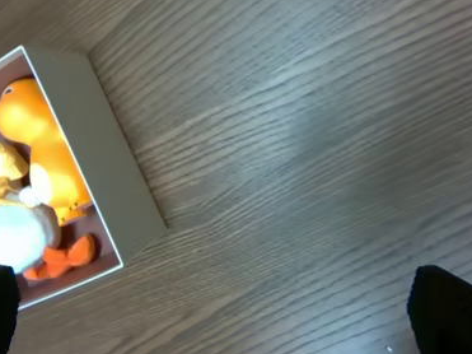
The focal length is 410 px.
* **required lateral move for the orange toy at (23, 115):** Left.
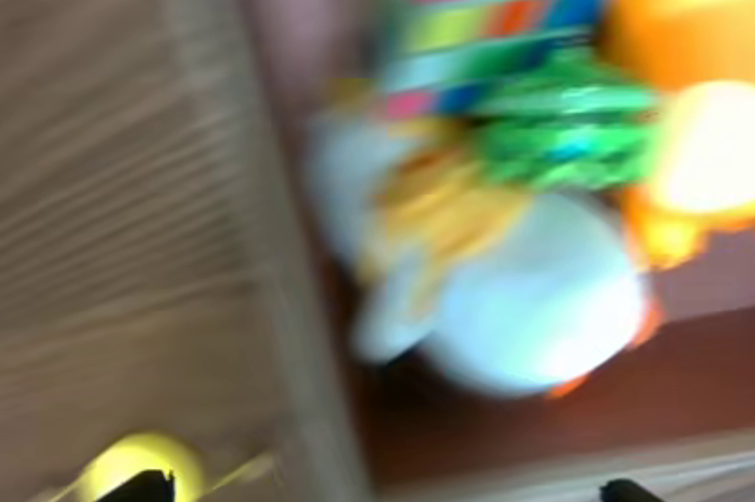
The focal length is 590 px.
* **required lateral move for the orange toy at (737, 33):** Right.
